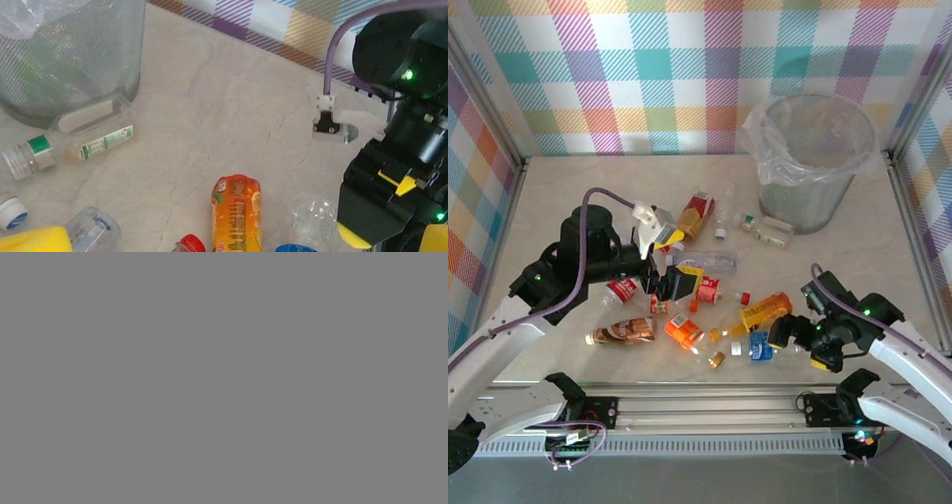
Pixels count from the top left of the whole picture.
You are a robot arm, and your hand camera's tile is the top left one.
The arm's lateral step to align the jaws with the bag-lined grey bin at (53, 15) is 19 cm to the left.
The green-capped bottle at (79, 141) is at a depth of 45 cm.
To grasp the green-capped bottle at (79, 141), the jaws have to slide left.
